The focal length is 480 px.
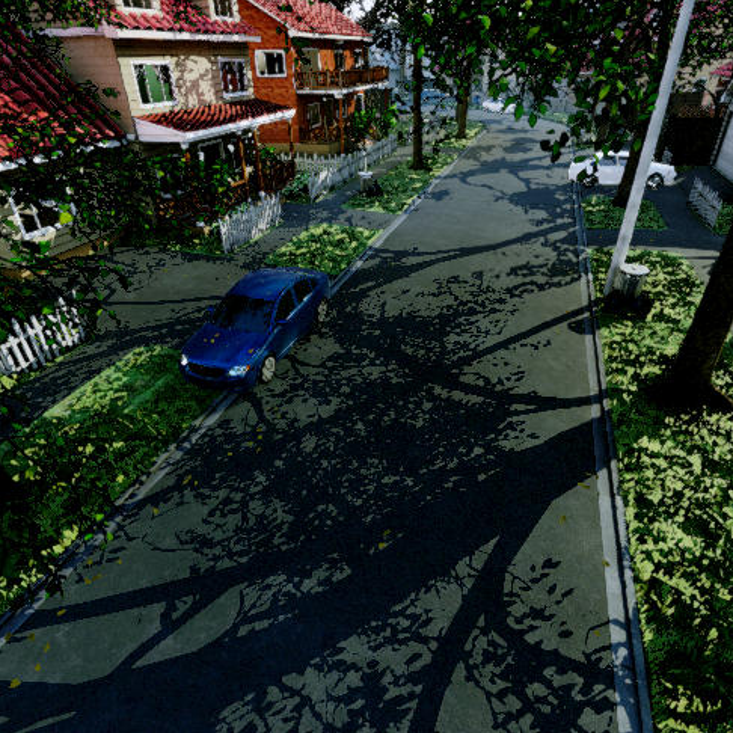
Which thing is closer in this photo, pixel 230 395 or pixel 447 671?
pixel 447 671

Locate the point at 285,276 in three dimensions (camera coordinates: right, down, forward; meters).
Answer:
(-1.85, -2.05, 10.93)

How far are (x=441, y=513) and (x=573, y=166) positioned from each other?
2184cm

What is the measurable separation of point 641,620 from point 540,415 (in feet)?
12.6

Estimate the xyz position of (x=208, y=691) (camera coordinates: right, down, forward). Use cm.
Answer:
(-167, 343, 513)

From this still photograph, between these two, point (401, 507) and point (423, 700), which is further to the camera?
point (401, 507)

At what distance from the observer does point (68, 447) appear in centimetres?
810

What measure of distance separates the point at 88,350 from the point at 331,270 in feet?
23.5

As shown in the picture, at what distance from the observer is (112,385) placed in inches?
384

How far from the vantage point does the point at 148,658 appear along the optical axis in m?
5.42

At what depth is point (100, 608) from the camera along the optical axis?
591 cm

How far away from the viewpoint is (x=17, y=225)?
1366 cm

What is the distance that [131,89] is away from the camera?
51.0 ft

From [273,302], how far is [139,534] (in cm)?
565

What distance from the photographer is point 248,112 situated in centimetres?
1936

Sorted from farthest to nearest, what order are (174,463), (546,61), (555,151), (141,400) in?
(141,400), (174,463), (555,151), (546,61)

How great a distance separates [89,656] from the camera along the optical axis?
5438 mm

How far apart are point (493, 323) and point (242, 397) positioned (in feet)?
20.7

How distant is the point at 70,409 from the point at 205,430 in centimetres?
277

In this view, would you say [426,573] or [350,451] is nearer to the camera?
[426,573]

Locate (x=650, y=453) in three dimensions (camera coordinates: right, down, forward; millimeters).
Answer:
(4662, 1417, 8024)

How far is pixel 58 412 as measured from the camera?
904 centimetres

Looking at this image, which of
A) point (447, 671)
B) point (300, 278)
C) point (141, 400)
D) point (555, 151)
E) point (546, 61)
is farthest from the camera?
point (300, 278)
